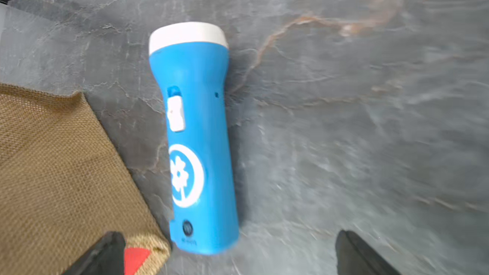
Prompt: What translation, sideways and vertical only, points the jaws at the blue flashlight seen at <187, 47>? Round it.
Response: Left by 2cm, up by 5cm.

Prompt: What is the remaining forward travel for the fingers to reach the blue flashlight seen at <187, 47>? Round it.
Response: 7cm.

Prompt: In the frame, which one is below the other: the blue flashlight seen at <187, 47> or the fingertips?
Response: The fingertips.

